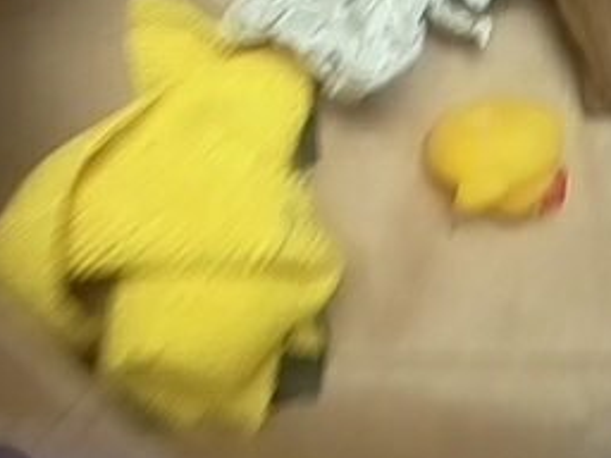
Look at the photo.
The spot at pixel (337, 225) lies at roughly 20.4 centimetres from the camera.
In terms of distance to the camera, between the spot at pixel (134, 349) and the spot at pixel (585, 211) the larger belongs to the spot at pixel (585, 211).
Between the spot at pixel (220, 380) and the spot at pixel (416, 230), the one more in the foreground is the spot at pixel (220, 380).
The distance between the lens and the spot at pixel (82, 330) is 16.7 centimetres.
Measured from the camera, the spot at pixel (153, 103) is 17.9 centimetres away.
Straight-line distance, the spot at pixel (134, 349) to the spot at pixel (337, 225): 6.6 centimetres.
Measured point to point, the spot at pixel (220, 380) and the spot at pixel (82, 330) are 3.1 centimetres apart.
